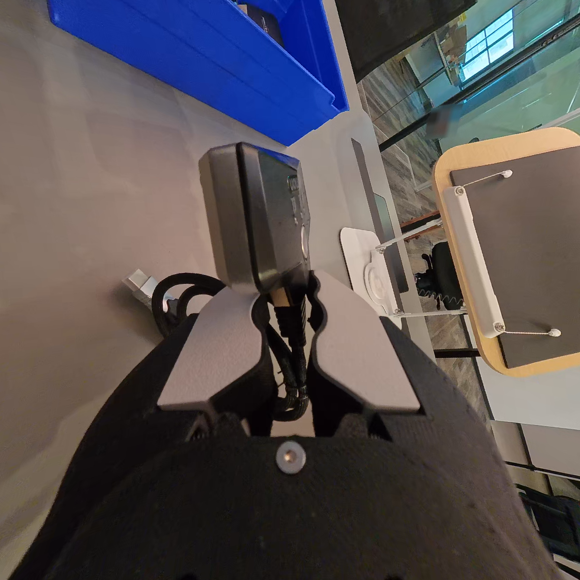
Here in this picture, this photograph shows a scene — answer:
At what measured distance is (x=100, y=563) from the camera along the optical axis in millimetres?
37

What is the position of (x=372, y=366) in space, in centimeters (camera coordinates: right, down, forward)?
(2.5, 2.3, 7.3)

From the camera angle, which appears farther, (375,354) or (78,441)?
(78,441)

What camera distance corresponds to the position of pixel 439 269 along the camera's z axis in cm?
163.6

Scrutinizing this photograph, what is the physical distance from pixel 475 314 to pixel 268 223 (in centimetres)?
37.9

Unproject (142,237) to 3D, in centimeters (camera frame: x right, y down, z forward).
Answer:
(-12.2, -4.4, 20.2)

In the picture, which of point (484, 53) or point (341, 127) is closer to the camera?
point (341, 127)

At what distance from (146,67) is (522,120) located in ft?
21.053

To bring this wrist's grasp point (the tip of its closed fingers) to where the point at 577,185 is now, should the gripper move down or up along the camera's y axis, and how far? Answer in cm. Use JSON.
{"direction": "up", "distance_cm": 14.3}

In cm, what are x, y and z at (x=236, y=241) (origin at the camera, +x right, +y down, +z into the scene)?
(-1.4, -1.3, 6.3)

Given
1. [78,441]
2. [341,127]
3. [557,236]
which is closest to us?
[78,441]

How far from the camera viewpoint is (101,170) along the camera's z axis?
19.1cm

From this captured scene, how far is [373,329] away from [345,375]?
0.078 feet

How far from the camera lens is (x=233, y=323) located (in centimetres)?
8.7

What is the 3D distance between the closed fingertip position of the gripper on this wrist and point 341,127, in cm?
55.3

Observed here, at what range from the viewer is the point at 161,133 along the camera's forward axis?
0.770ft

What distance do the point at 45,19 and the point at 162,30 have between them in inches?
3.29

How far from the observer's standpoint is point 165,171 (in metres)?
0.229

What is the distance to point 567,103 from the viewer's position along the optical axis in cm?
391.1

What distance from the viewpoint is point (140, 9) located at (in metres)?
0.185

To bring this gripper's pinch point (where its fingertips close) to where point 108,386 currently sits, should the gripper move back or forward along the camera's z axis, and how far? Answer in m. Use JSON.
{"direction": "forward", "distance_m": 0.023}

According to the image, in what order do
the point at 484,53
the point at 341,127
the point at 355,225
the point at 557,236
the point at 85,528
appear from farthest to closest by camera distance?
the point at 484,53
the point at 341,127
the point at 355,225
the point at 557,236
the point at 85,528

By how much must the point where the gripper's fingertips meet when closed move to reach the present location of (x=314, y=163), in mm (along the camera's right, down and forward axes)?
(43, -212, 286)

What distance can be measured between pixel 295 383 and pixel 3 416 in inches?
6.28

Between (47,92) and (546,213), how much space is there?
1.877 ft

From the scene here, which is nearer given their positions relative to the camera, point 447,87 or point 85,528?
point 85,528

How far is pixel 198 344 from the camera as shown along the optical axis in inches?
3.11
